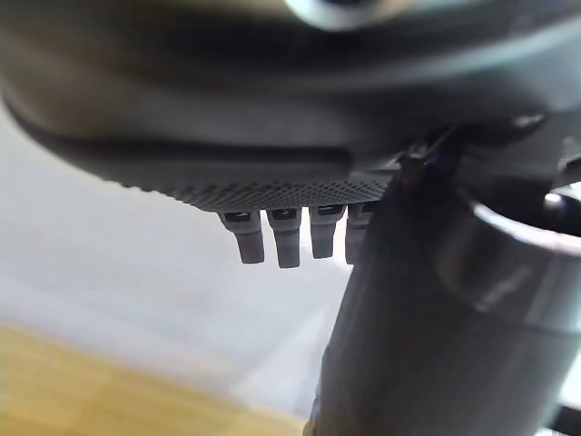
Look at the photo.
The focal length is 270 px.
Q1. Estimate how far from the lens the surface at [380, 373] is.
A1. ~0.069 meters

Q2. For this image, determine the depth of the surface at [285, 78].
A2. ~0.050 meters

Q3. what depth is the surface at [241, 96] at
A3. ~0.053 meters

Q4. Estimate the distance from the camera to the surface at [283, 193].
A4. ~0.084 meters

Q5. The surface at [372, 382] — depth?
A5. ~0.072 meters

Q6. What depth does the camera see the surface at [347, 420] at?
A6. ~0.079 meters

